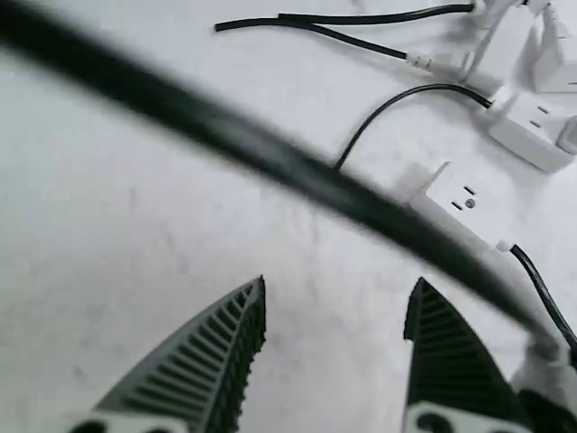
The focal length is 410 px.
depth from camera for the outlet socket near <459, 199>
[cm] It's about 21.3 cm away.
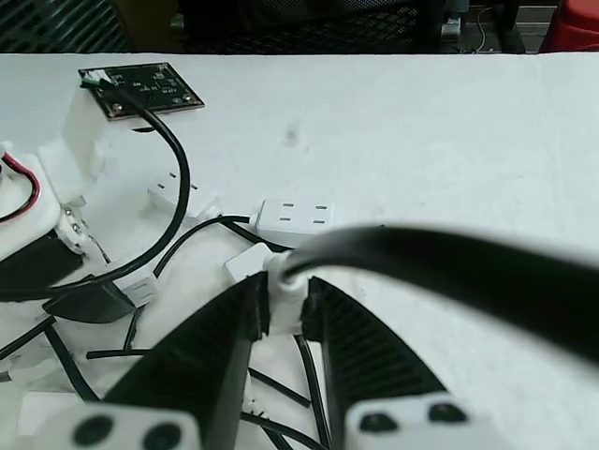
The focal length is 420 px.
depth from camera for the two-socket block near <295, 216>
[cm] It's about 27.4 cm away.
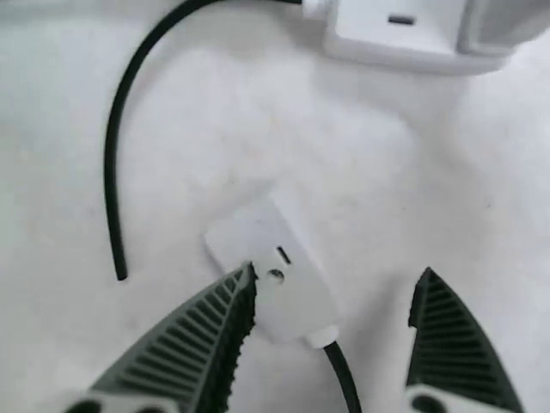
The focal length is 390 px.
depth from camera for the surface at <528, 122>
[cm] It's about 11.2 cm away.
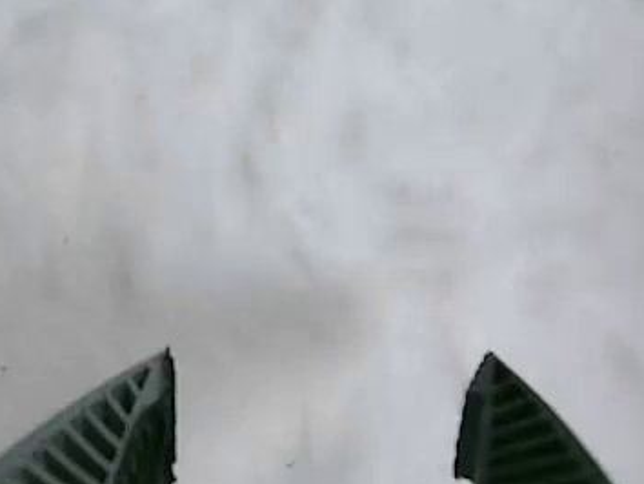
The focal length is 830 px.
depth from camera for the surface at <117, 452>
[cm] It's about 9.9 cm away.
